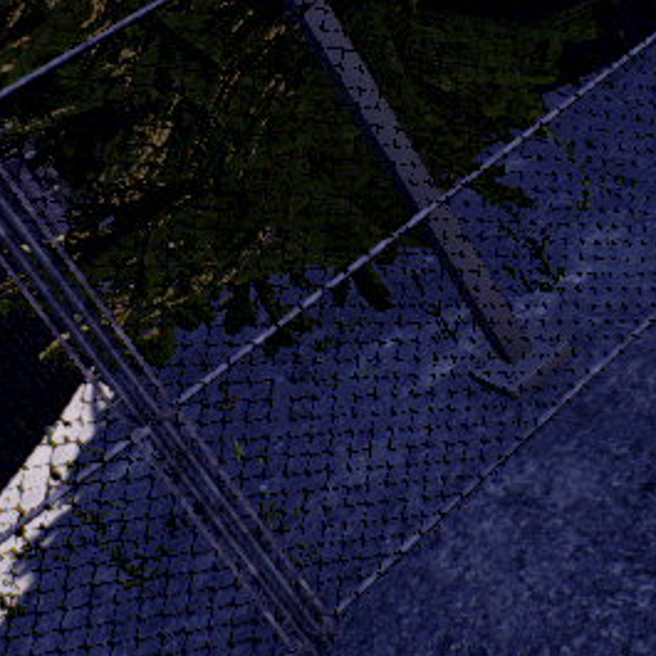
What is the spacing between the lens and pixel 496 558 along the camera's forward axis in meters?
4.19

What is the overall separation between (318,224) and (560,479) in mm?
2373

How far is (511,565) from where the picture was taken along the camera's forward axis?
4122 mm

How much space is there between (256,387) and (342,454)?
1.91m

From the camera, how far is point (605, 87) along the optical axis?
8.24m

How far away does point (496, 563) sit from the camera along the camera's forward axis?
4.17m

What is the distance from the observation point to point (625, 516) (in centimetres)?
405

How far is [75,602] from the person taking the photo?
6219 millimetres

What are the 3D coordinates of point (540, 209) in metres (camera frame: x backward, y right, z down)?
(-7.08, 1.95, -1.12)

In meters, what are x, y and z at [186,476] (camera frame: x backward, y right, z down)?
(-3.95, -0.64, 0.63)

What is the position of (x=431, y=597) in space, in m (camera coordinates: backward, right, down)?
(-4.23, 0.52, 1.24)

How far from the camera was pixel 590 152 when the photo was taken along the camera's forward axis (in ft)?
24.5

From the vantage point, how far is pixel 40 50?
6.08 meters

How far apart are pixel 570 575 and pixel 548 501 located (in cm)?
44

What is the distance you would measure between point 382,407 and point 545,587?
2.16m

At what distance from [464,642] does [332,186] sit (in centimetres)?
343

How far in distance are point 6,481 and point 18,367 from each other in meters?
1.31

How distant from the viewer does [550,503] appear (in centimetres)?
427
